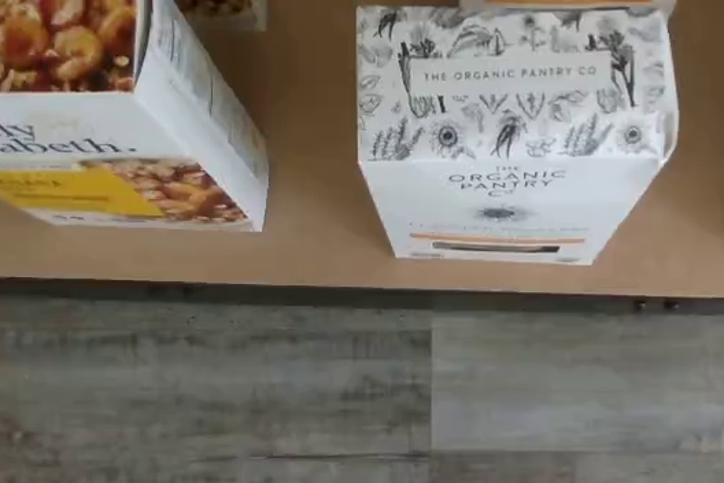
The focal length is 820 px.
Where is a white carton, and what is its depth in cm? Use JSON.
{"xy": [519, 129], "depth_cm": 31.8}
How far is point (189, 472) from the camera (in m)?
0.565
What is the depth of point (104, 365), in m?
0.576
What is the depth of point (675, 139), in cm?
32.1
